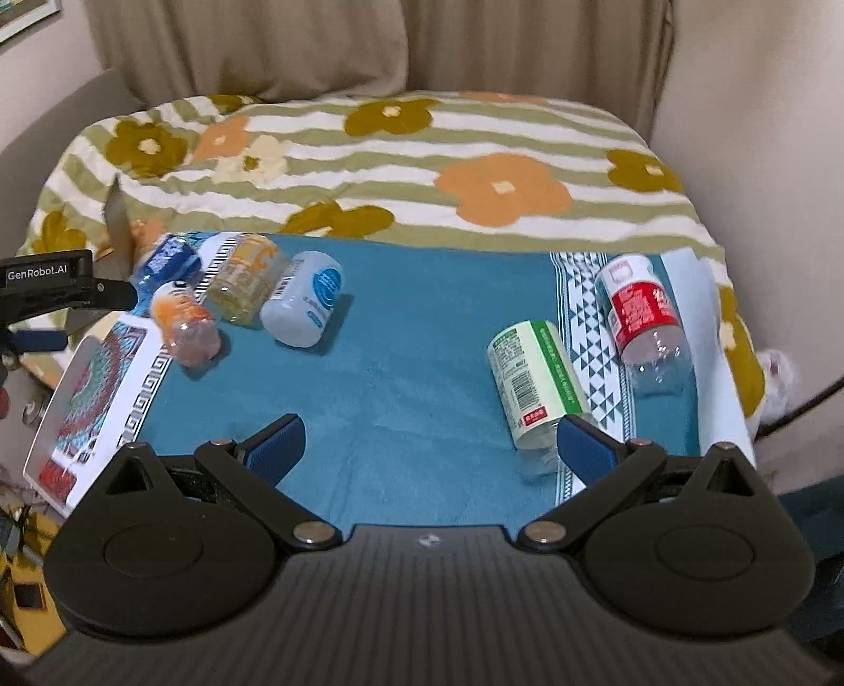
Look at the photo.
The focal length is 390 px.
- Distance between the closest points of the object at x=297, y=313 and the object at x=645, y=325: 24.1 centimetres
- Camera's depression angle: 56°
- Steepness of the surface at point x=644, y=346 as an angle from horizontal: 71°
